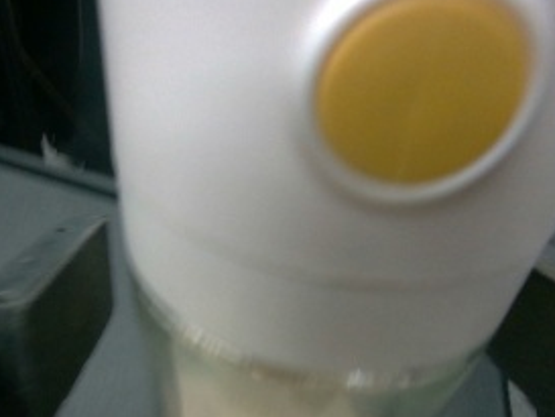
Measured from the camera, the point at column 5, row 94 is 1.33 m away.
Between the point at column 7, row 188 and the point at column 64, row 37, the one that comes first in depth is the point at column 7, row 188.
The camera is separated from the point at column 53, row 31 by 1.35 m.
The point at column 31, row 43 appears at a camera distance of 1.37 m.
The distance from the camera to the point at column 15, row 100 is 1.34 m.
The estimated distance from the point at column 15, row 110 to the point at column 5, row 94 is 0.06 m.
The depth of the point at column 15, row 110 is 1.36 m.
